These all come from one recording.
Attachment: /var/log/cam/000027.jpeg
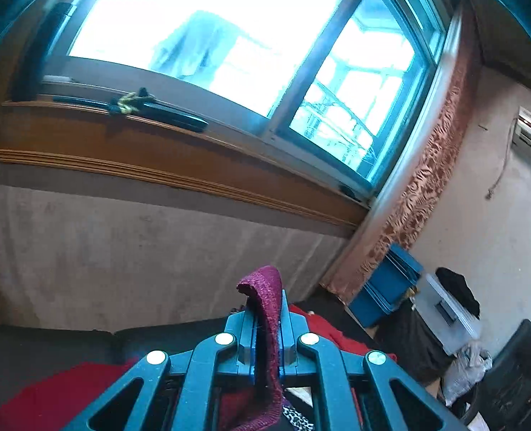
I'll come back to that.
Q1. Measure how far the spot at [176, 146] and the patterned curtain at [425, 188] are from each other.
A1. 0.946 meters

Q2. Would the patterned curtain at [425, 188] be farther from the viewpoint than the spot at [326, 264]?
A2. no

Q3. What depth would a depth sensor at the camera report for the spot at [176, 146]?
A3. 0.416 meters

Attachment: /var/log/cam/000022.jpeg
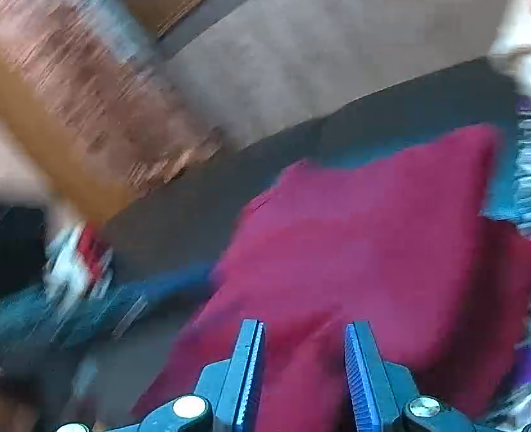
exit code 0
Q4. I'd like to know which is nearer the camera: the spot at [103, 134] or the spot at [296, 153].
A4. the spot at [296, 153]

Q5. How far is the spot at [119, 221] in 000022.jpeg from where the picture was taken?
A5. 0.996 meters

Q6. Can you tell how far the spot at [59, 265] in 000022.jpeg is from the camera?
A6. 0.613 meters

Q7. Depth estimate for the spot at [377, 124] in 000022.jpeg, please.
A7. 0.517 meters

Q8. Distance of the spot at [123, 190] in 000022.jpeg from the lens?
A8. 1.111 meters

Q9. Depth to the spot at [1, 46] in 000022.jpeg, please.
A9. 0.895 meters

